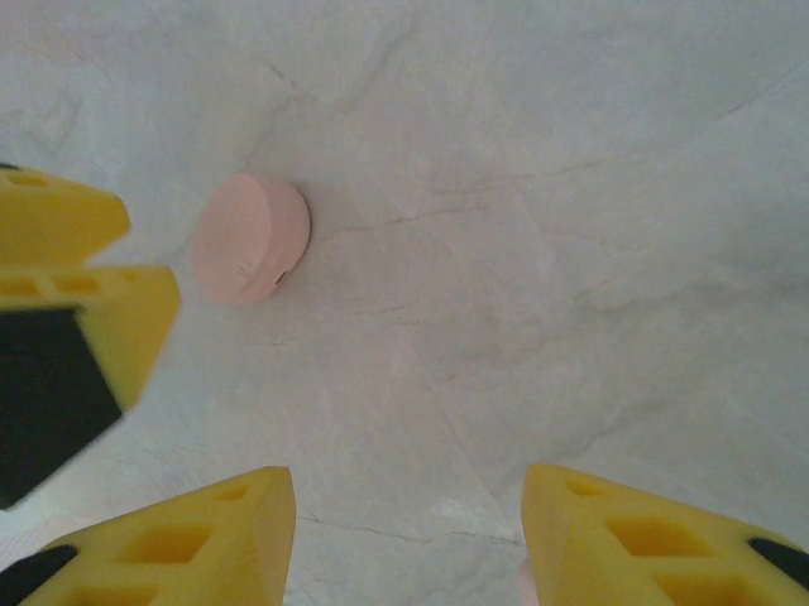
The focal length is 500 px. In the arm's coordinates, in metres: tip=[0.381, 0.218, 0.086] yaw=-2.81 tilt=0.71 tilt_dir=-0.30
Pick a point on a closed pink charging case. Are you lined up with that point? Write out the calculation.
Closed pink charging case: at (250, 237)
Going straight down, the gripper lands at: (542, 405)
Error right in the image ≈ -0.105 m
Error up in the image ≈ 0.055 m
Image right, in the arm's axes = (cos(yaw), sin(yaw)) = (cos(-2.81), sin(-2.81)) = (-0.946, -0.326)
Image up, in the arm's axes = (-sin(yaw), cos(yaw)) = (0.326, -0.946)
Move = error right × image right + error up × image up = -0.105 × (-0.946, -0.326) + 0.055 × (0.326, -0.946) = (0.117, -0.018) m
Target = tip + move = (0.381, 0.218) + (0.117, -0.018) = (0.498, 0.200) m
Length of the move = √(0.117² + (-0.018)²) = 0.118 m
Lined up (within 0.02 m)? 0.118 ≥ 0.02, so no
